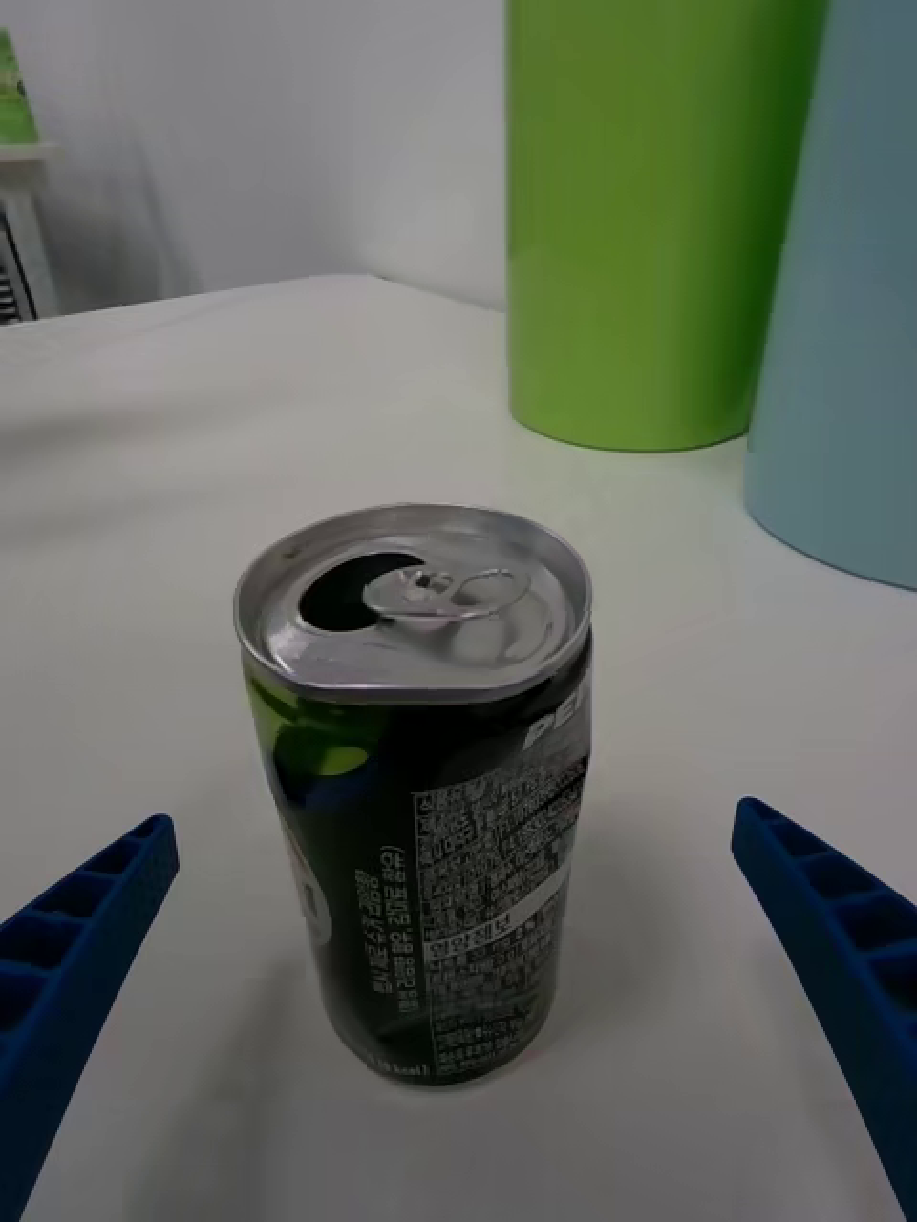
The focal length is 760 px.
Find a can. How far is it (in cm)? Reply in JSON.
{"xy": [432, 896], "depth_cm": 11.0}
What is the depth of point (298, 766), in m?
0.10
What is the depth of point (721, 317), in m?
0.37
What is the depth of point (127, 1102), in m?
0.15
